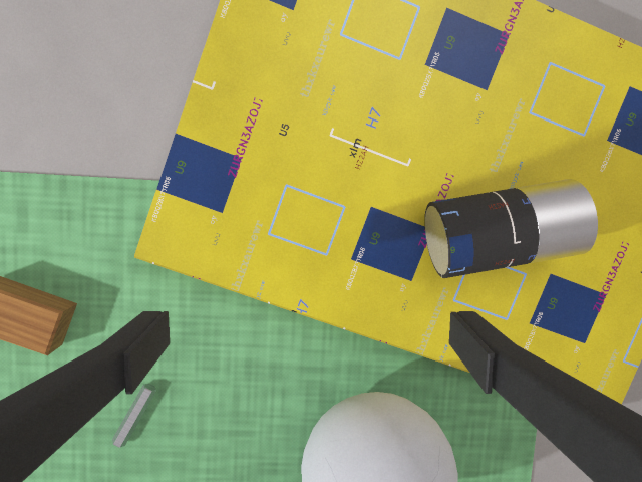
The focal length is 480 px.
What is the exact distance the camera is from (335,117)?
0.21m

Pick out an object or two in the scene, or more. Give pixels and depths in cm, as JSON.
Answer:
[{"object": "ball", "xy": [377, 443], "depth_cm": 18.8}, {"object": "book", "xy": [421, 119], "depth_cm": 21.5}, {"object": "battery", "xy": [510, 227], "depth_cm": 19.0}, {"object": "block", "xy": [21, 315], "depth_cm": 21.0}]

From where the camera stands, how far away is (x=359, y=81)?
0.21m

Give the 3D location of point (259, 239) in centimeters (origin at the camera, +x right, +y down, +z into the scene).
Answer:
(-2.8, -0.1, 21.6)

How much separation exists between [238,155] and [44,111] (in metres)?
0.09

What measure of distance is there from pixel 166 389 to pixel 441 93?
7.47 inches

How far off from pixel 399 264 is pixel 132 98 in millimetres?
143

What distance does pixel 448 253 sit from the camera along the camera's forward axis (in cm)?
19.1

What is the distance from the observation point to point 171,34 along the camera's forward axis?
21.6cm

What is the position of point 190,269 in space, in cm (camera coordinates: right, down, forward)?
(-5.8, 1.3, 21.6)

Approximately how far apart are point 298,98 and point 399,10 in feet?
0.19

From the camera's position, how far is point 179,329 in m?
0.23

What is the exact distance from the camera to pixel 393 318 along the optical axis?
0.23 m

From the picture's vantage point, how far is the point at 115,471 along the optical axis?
9.40 inches

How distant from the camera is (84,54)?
0.21 metres

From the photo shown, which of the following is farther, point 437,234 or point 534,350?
point 534,350

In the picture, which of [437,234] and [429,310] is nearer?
[437,234]
